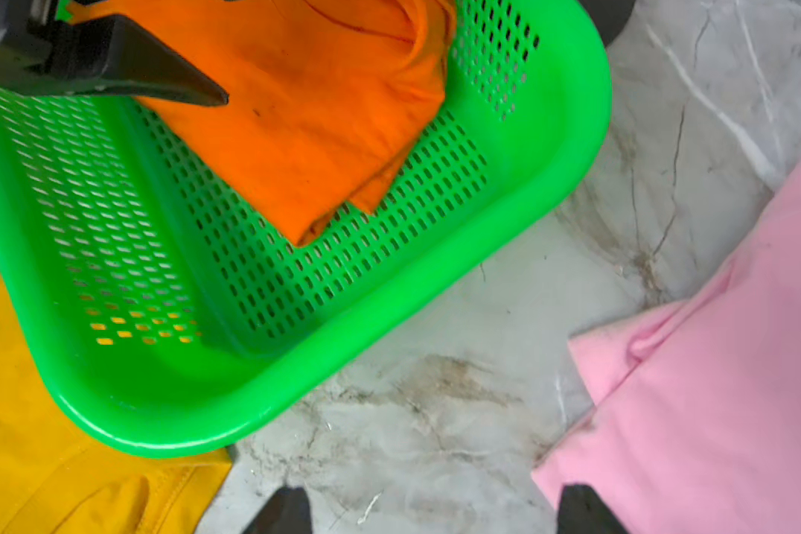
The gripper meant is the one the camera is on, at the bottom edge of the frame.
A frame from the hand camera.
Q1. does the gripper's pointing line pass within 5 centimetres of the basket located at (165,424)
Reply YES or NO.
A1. NO.

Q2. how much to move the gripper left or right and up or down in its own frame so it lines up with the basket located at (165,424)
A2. 10.2 centimetres to the left, 5.8 centimetres down.

